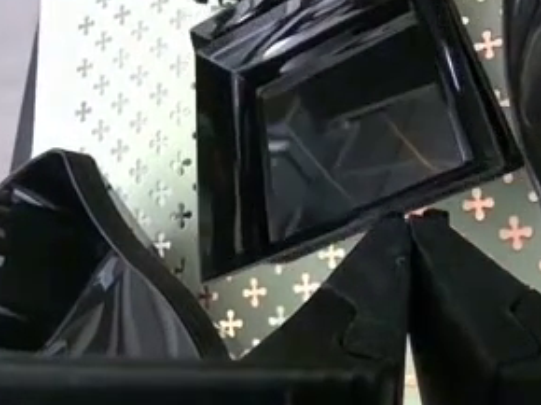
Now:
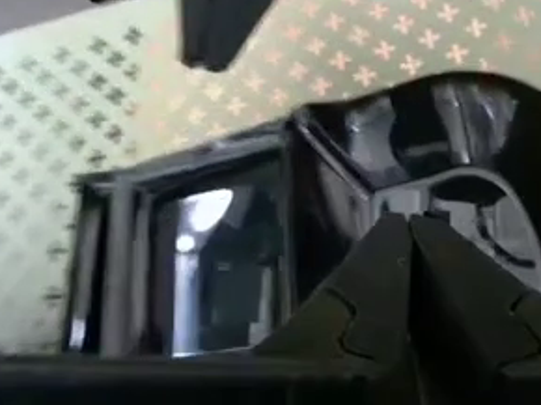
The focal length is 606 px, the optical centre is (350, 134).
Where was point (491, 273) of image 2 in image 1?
on the gripper
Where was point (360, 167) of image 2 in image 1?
out of view
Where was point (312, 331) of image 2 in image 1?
on the gripper
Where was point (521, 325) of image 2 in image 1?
on the gripper
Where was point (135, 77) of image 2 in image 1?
out of view
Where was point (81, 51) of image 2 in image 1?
out of view
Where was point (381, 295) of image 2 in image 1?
on the gripper
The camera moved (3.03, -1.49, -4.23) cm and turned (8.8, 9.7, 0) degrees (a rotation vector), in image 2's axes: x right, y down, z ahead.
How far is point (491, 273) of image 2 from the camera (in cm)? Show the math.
In image 1: it moves with the camera, so can't triangulate
Estimated depth ≈ 8.0 cm
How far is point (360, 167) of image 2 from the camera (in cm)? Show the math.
In image 1: out of view, so can't triangulate
Estimated depth ≈ 18.6 cm
